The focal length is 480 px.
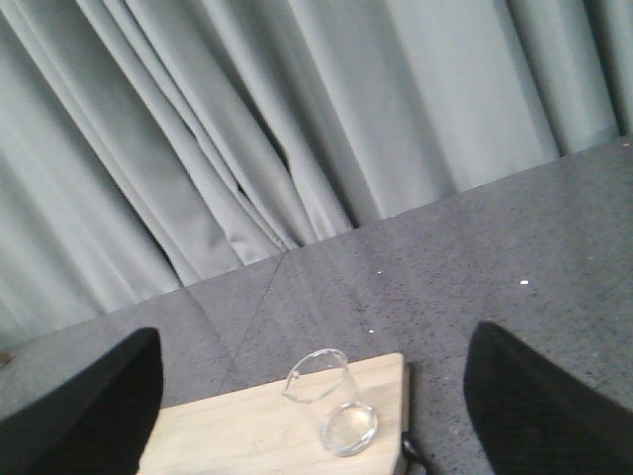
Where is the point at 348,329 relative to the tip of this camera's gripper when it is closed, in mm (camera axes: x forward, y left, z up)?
(402, -30, -77)

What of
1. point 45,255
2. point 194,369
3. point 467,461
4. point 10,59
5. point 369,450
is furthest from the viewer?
point 45,255

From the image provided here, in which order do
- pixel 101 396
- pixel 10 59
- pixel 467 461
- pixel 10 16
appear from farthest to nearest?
pixel 10 59 > pixel 10 16 > pixel 467 461 > pixel 101 396

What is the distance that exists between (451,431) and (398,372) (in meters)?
0.064

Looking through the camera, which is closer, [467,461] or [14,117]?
[467,461]

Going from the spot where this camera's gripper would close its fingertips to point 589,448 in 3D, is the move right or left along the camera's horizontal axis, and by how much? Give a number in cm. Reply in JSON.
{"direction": "right", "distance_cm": 3.7}

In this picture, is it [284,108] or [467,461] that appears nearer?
[467,461]

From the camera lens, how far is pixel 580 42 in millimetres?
583

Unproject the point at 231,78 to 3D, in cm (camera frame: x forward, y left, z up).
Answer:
(69.3, 12.6, 21.1)

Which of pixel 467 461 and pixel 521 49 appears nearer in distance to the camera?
pixel 467 461

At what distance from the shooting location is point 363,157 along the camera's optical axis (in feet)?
2.227

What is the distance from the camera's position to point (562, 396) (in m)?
0.081

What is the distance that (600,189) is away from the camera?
532 mm

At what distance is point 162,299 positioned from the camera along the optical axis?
0.844 m

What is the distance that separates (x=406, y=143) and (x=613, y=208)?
0.883 ft

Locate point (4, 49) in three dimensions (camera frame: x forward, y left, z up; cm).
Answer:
(70.6, 45.7, 25.6)

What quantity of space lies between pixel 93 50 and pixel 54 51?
2.02 inches

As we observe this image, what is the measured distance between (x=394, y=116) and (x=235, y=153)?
0.231 m

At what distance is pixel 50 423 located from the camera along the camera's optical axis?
7.4cm

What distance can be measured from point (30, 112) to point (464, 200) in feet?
2.146

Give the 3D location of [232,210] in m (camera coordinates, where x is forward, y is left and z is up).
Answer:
(0.750, 0.135, 0.026)

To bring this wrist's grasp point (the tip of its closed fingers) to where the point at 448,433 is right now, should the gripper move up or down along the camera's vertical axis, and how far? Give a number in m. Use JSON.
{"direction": "down", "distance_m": 0.116}

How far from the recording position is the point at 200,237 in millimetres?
797

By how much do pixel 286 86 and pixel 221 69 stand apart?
97 mm

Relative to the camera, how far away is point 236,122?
69.5cm

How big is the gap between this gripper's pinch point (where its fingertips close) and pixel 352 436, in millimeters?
259

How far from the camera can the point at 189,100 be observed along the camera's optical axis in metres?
0.676
